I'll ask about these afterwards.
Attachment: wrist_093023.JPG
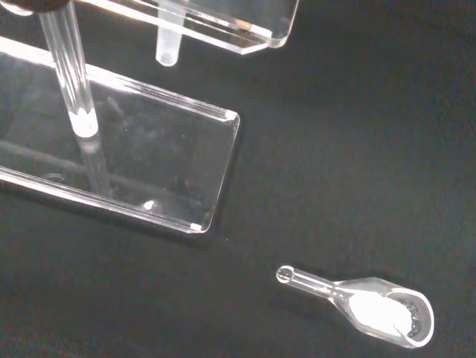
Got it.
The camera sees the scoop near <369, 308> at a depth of 12 inches.
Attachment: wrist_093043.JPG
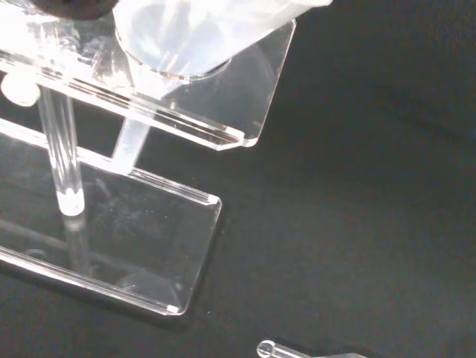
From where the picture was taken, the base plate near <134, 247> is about 13 inches away.
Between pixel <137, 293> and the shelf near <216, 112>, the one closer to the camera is the shelf near <216, 112>.
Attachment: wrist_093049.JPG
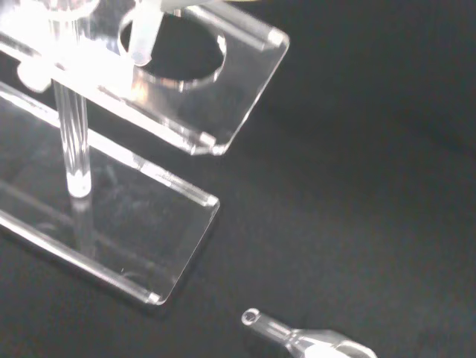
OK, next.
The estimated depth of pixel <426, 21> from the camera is 22 inches.
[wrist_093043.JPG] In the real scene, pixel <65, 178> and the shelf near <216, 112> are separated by 6 inches, point to point.
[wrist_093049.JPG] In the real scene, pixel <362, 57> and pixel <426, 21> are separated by 5 inches, point to point.
